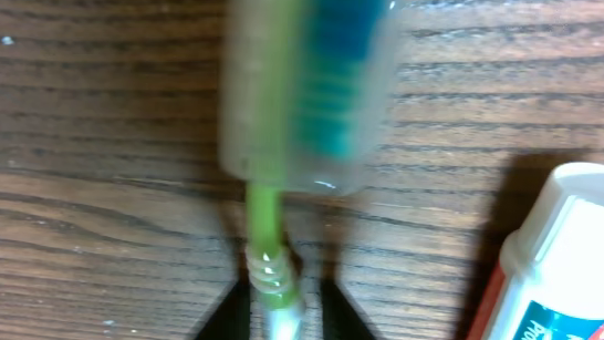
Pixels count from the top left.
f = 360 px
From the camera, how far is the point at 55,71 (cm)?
around 6.7 cm
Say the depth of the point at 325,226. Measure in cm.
around 8.6 cm
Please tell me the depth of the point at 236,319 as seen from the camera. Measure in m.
around 0.071 m
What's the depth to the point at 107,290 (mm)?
around 98 mm
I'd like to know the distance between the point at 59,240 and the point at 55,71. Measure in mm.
around 45 mm
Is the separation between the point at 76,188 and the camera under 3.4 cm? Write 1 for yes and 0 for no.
0
